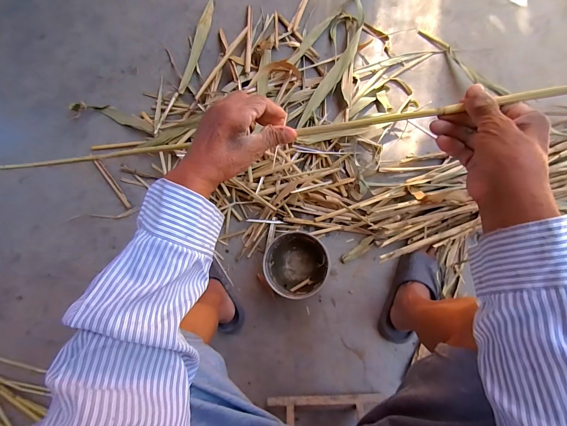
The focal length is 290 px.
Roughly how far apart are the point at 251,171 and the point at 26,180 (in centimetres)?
73.2

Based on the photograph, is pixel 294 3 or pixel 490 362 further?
pixel 294 3

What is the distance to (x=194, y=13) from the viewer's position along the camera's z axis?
3.077 feet

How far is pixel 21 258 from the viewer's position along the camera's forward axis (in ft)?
2.907

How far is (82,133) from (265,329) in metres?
0.842

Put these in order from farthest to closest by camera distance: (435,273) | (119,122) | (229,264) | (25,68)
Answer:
(25,68) → (119,122) → (229,264) → (435,273)

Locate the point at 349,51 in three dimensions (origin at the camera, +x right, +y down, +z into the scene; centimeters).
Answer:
(18.2, -44.7, 81.5)

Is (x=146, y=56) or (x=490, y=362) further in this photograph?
(x=146, y=56)

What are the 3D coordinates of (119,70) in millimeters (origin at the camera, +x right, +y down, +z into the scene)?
(-532, -461, 952)

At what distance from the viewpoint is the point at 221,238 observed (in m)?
0.821

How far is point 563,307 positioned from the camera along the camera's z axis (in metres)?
0.233

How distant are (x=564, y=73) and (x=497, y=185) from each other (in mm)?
899

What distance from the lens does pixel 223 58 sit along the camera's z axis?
0.842 m

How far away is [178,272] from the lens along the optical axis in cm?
30.0

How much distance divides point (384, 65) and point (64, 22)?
1.067 metres

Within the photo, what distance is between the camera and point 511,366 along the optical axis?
0.255 m

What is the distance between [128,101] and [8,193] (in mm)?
503

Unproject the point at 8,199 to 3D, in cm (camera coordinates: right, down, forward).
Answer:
(-91.2, -4.4, 97.5)

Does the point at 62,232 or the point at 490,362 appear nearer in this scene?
the point at 490,362

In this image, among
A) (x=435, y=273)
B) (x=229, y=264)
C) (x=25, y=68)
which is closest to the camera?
(x=435, y=273)

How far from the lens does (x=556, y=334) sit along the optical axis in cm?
23.3

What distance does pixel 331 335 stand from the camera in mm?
754

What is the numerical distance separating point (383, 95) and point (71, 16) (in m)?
1.065
